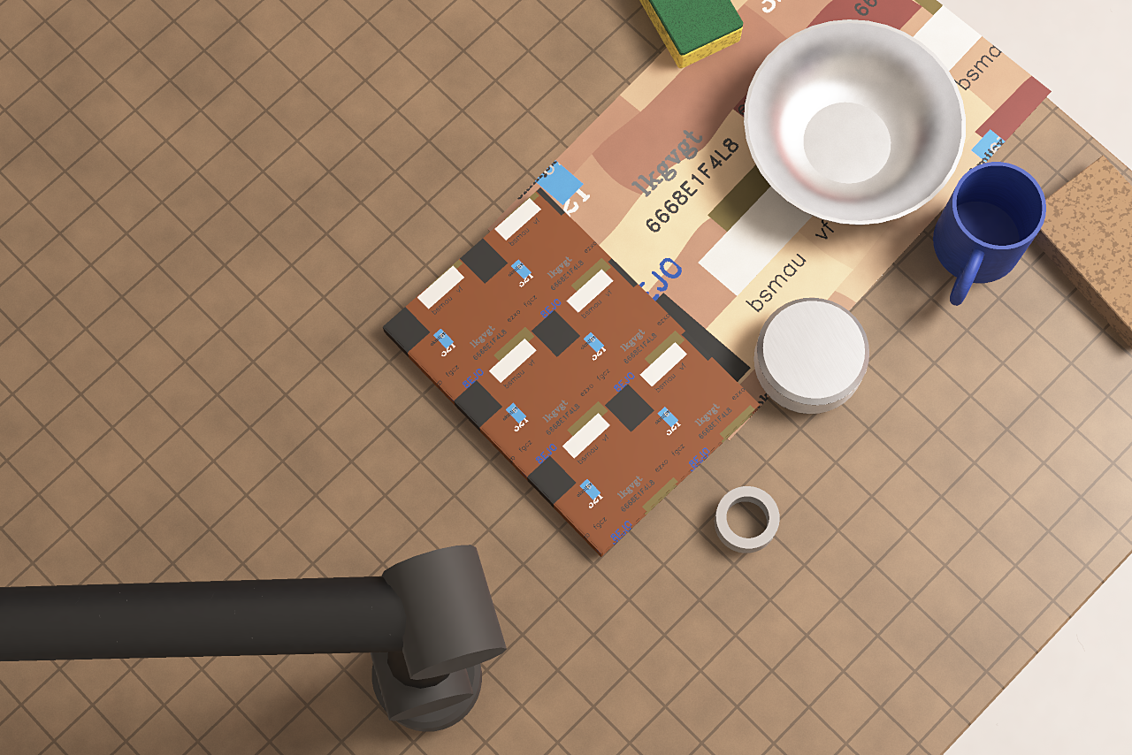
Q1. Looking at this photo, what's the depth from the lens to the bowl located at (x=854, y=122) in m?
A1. About 1.5 metres

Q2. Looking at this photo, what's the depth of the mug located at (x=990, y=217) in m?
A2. About 1.5 metres

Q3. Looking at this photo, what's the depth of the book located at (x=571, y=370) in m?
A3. About 1.4 metres

